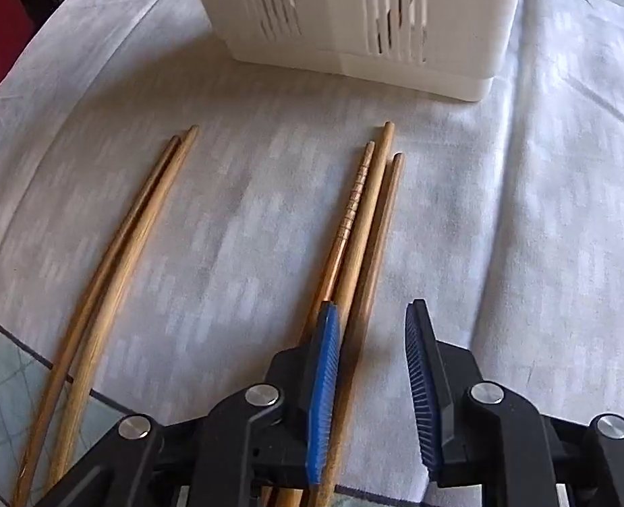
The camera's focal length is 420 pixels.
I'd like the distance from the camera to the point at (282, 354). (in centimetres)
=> around 10 centimetres
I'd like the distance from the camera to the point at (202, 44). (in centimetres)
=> around 21 centimetres
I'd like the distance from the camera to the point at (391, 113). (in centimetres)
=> around 16 centimetres
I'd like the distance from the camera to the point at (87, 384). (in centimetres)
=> around 15 centimetres
